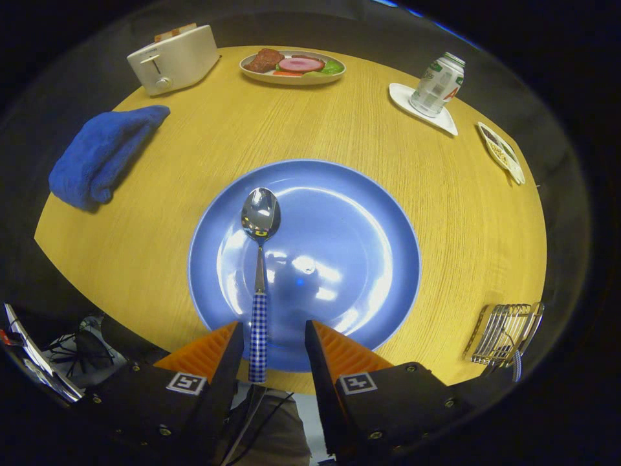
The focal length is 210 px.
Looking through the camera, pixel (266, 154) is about 232 millimetres away.
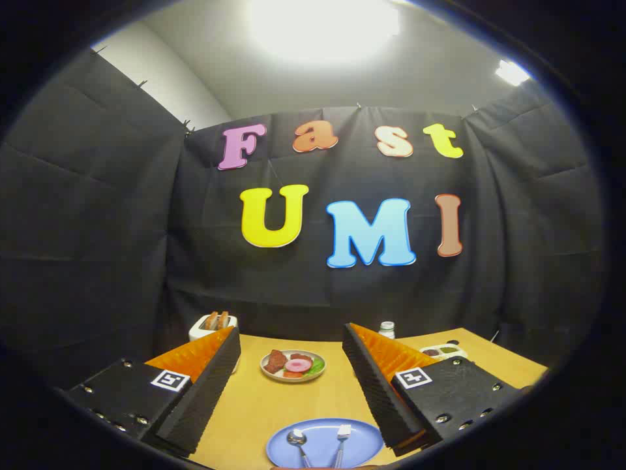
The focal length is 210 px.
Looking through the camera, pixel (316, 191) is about 861 millimetres away.
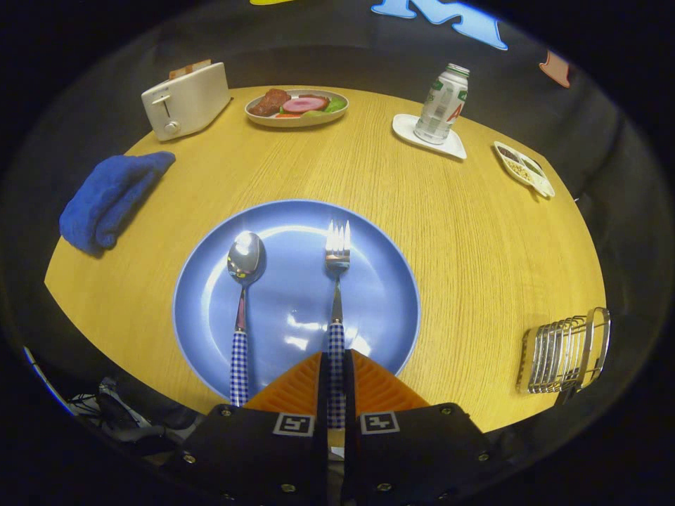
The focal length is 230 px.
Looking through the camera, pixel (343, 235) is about 219 millimetres away.
